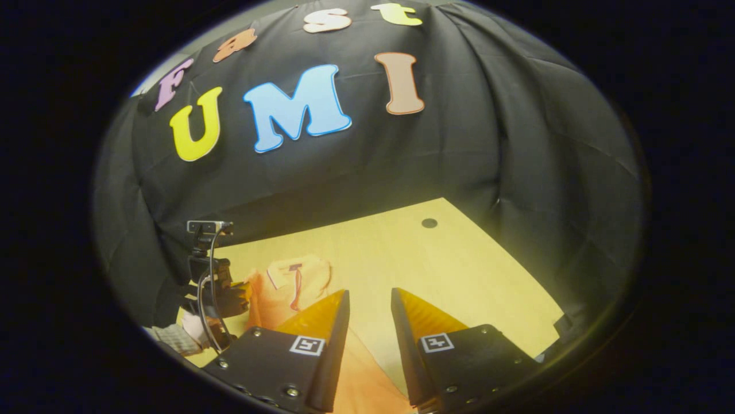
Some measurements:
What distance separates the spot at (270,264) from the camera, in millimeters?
about 524 mm

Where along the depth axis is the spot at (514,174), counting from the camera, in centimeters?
about 51.4 cm

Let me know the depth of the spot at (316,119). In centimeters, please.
about 51.2 cm

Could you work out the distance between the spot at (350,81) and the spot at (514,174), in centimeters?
about 69.3 cm

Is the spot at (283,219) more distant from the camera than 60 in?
nope

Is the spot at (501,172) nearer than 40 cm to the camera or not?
nope

